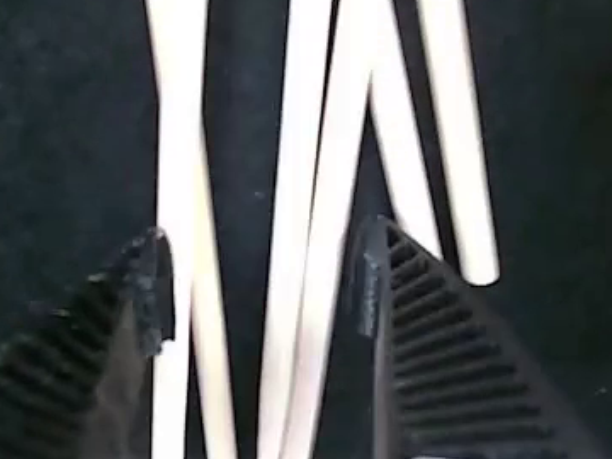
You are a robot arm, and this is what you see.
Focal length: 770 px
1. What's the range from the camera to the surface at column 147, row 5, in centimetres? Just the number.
11.1
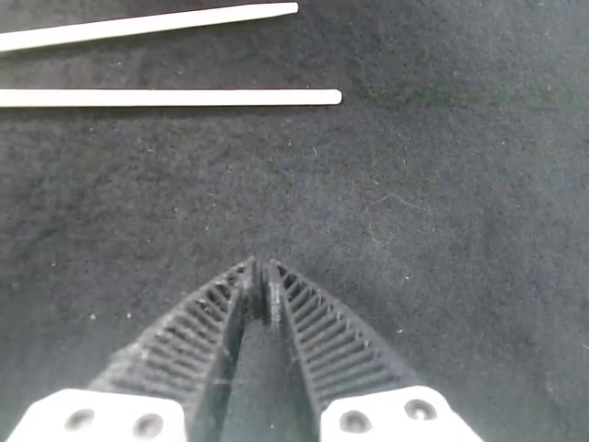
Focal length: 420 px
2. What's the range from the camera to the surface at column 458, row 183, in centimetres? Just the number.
18.2
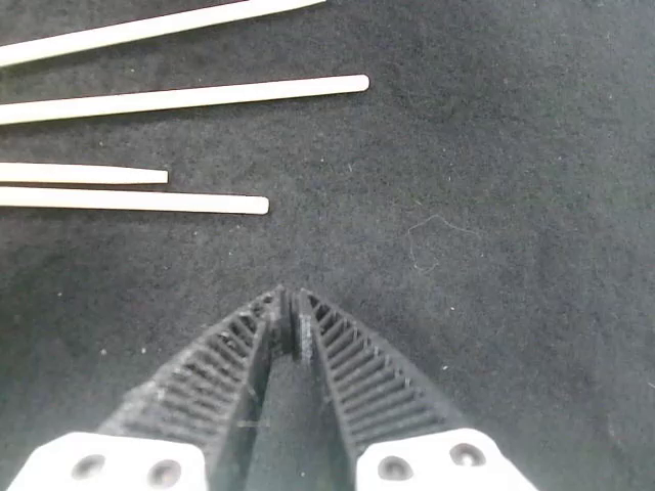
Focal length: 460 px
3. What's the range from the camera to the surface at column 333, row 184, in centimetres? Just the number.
17.0
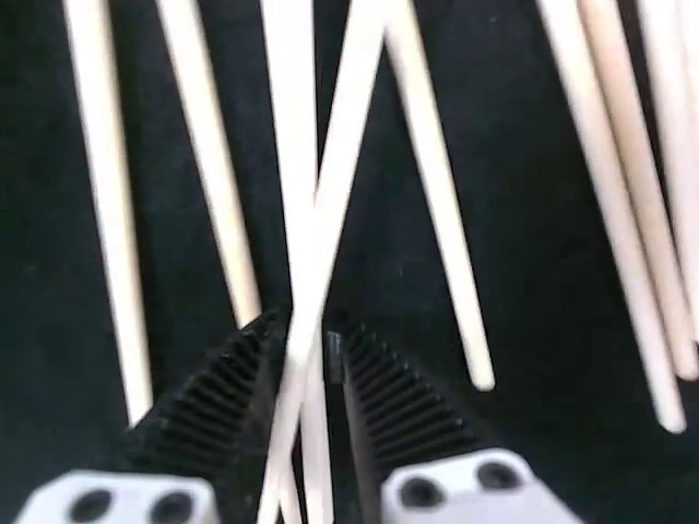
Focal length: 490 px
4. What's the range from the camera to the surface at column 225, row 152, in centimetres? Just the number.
10.5
